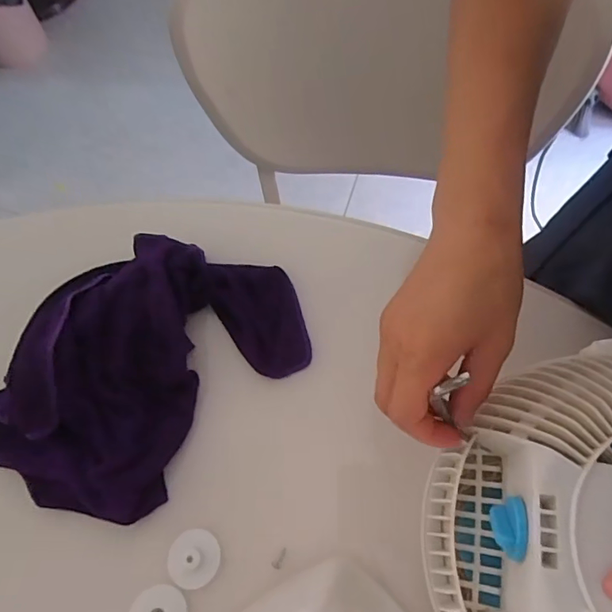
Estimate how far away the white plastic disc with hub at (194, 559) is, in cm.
32.2
